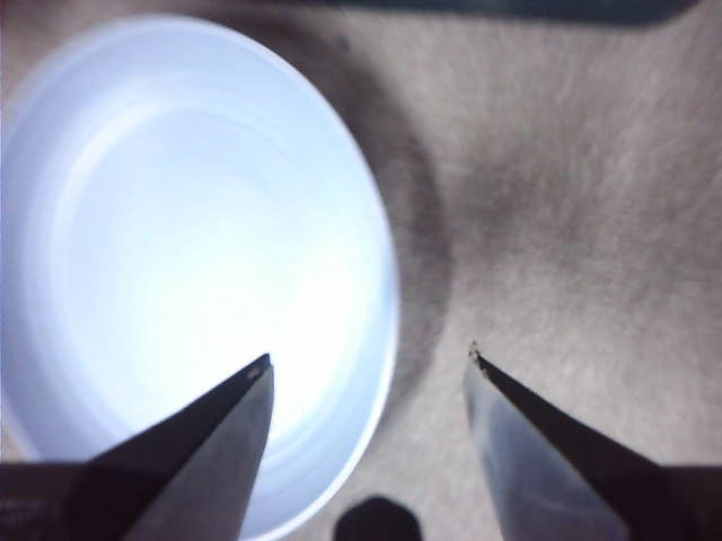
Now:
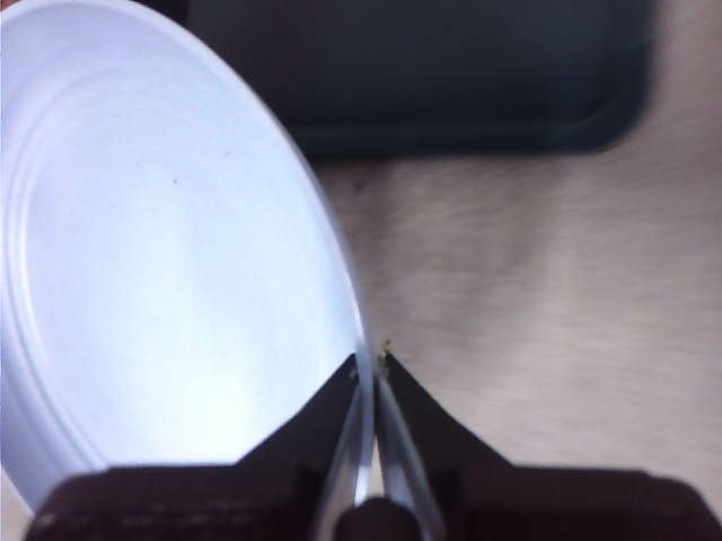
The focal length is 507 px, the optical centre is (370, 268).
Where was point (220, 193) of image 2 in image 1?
out of view
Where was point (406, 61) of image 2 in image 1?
out of view
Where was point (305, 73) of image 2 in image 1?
out of view
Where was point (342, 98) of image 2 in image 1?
out of view
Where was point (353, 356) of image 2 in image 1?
on the gripper
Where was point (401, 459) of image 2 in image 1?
on the gripper
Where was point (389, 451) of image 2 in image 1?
on the gripper
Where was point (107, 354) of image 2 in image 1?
out of view
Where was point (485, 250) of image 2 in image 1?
[493, 139]
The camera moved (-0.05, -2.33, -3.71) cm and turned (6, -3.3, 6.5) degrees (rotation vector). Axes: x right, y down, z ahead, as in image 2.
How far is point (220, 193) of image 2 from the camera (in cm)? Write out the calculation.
Match in image 1: out of view, so can't triangulate
Depth by eye ≈ 15.3 cm
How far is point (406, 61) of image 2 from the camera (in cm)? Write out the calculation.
Match in image 1: out of view, so can't triangulate
Depth by eye ≈ 21.9 cm
